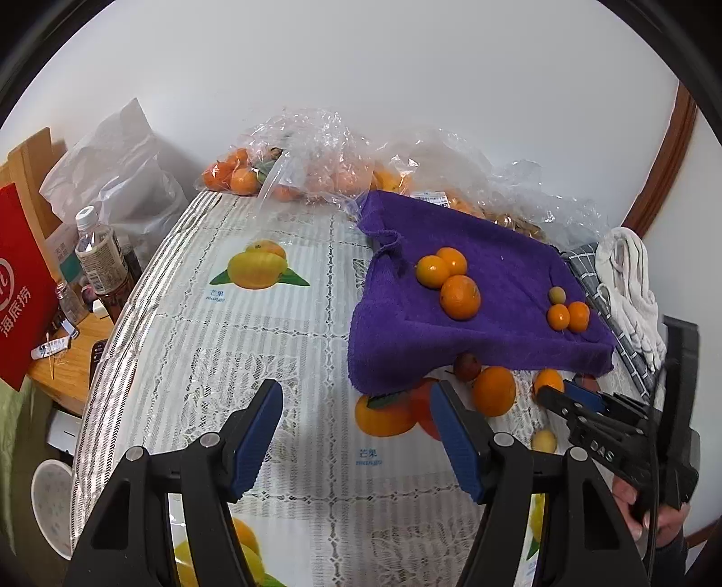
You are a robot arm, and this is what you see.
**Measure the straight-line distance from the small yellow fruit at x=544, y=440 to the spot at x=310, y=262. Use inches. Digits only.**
10.5

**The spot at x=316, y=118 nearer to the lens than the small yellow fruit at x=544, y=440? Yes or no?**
no

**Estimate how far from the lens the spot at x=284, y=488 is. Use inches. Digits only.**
5.4

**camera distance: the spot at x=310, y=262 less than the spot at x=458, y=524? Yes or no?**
no

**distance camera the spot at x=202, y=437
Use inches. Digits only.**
2.8

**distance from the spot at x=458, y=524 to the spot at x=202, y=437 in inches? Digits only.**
6.7

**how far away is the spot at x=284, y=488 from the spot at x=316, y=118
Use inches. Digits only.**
15.2

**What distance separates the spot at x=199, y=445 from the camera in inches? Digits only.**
2.6

